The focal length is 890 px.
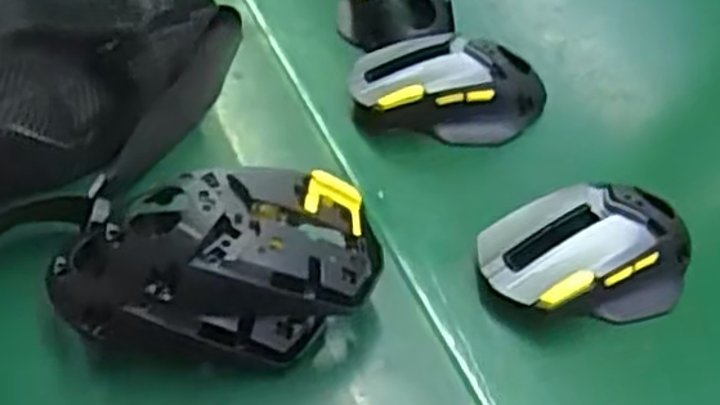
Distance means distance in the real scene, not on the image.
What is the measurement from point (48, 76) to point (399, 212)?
0.638 ft

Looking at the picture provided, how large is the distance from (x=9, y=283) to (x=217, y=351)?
0.372 ft

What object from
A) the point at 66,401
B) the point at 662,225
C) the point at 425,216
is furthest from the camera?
the point at 425,216

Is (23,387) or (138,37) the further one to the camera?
(138,37)

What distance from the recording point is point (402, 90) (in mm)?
497

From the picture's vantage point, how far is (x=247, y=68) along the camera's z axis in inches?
21.71

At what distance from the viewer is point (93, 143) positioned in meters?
0.470

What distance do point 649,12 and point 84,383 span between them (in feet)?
2.086

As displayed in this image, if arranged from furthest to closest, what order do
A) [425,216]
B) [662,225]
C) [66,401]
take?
[425,216] → [662,225] → [66,401]

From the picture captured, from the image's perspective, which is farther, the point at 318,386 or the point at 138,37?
the point at 138,37

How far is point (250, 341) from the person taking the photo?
1.278 feet

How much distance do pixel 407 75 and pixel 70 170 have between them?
18.9 centimetres

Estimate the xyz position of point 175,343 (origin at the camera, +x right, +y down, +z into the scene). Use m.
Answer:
(-0.078, 0.060, 0.384)

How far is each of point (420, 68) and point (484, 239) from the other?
118 millimetres

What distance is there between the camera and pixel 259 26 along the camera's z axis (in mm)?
580

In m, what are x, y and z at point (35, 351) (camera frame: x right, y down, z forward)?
(-0.143, 0.066, 0.405)

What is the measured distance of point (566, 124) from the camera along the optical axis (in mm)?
531

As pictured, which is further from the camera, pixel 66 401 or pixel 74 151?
pixel 74 151

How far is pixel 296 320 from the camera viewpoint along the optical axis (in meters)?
0.400

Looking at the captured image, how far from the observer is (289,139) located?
52.4 cm

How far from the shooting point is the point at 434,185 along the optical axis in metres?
0.502

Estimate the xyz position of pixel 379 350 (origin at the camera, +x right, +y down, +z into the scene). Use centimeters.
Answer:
(0.9, 6.8, 41.1)

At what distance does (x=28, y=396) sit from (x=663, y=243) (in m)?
0.300
